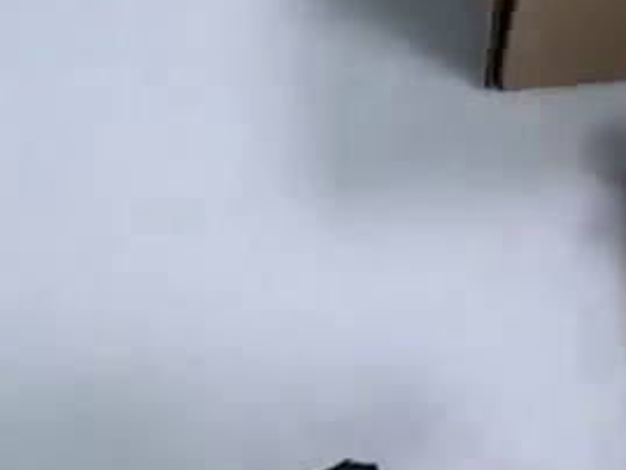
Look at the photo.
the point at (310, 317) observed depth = 0.19m
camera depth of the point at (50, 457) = 0.19m
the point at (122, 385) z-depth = 0.19m
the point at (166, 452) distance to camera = 0.19m
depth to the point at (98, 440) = 0.19m
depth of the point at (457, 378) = 0.18m
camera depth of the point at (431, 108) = 0.20m
